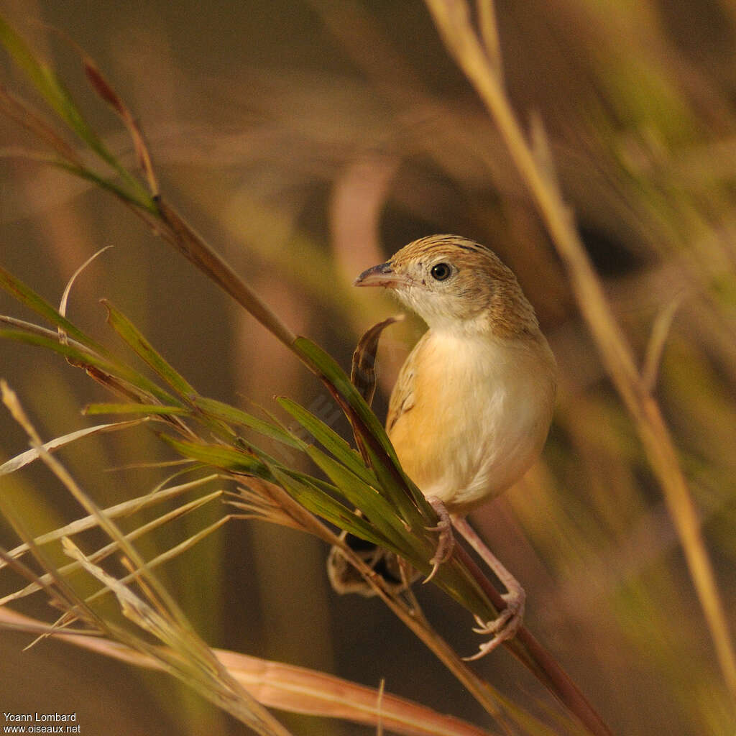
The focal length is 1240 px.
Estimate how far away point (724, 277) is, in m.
0.263
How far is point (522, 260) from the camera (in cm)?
31.7
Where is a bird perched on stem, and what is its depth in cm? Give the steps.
Location: (466, 388)
Edge pixels: (449, 235), (496, 644)
Size in pixels = √((496 − 449)² + (644 − 235)²) = 412 px
True size ≈ 9.2 cm
Distance from the camera = focal length × true size / size in pixels = 1240 × 9.2 / 412 = 27.7 cm
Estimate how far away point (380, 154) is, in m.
0.322
